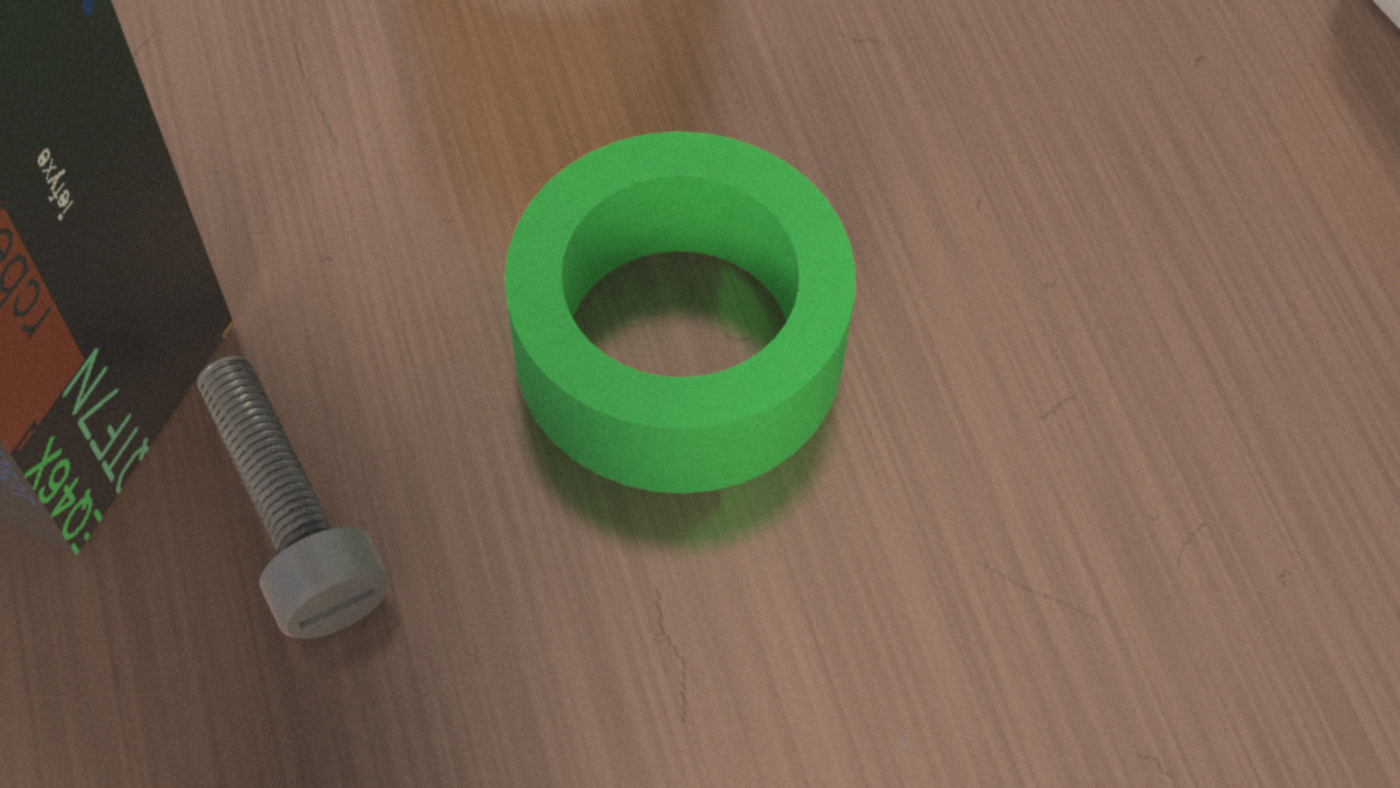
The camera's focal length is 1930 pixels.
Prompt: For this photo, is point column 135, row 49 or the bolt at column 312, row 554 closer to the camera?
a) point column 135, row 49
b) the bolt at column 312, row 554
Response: b) the bolt at column 312, row 554

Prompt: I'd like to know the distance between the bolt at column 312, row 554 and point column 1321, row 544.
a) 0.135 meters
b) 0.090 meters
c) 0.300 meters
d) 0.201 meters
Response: a) 0.135 meters

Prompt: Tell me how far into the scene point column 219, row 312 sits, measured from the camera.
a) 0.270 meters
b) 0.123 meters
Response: a) 0.270 meters

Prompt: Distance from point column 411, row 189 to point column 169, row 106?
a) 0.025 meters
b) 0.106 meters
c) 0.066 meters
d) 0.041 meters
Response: d) 0.041 meters

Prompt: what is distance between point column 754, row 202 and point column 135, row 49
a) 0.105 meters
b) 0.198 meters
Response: a) 0.105 meters

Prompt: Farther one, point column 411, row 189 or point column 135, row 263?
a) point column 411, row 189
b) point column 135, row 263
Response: a) point column 411, row 189

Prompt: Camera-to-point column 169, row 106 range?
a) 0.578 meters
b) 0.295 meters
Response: b) 0.295 meters

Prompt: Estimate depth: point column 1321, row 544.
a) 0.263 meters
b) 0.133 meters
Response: a) 0.263 meters

